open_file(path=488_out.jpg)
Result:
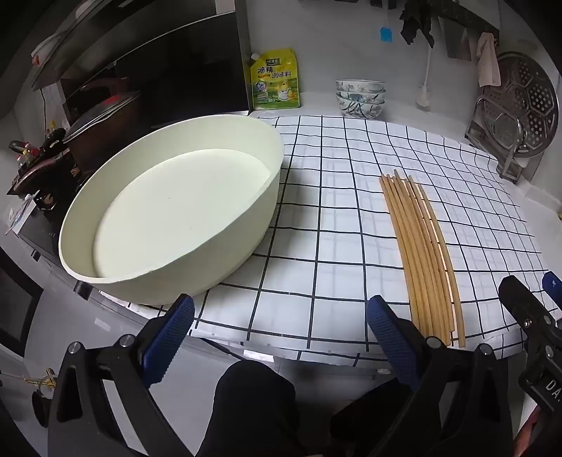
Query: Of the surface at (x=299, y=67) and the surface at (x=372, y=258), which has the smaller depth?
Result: the surface at (x=372, y=258)
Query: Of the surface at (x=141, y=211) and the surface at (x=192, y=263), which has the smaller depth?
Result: the surface at (x=192, y=263)
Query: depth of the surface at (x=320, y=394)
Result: 66.4 cm
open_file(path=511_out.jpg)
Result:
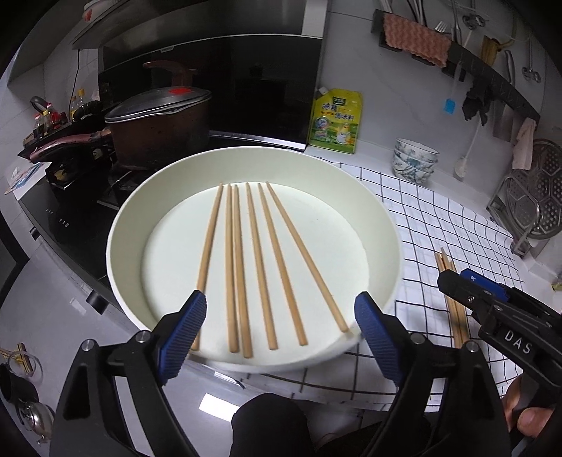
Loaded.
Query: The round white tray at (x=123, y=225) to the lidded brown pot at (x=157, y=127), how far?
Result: 15.3 cm
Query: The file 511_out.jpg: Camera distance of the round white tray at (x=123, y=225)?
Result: 17.4 cm
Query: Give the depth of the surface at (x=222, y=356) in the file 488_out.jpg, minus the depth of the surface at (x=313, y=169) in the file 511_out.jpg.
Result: 48.8 cm
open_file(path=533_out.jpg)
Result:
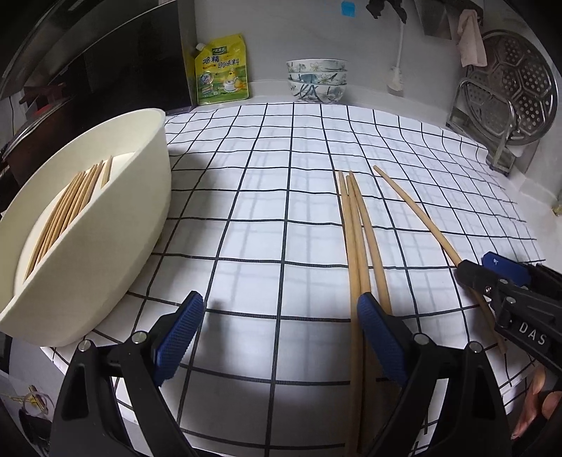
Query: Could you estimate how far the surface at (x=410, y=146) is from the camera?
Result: 27.7 cm
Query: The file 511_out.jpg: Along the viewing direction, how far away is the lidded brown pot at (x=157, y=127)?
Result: 23.5 cm
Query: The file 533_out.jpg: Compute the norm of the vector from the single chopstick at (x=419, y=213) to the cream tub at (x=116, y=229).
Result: 24.3 cm
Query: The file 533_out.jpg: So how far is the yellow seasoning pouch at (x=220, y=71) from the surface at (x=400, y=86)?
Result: 42.6 cm
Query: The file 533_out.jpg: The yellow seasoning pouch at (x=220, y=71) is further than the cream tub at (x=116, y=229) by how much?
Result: 28.2 cm
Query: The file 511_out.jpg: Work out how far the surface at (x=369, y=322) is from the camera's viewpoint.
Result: 9.2 cm
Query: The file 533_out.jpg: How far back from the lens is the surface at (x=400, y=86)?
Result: 36.3 cm
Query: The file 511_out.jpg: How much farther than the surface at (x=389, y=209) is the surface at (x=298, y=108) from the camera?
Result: 9.2 cm
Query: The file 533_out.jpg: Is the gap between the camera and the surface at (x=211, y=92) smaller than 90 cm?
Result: yes
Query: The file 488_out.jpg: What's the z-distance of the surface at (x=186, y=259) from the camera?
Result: 12.3 cm
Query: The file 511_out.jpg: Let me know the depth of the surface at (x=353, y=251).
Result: 24.7 cm
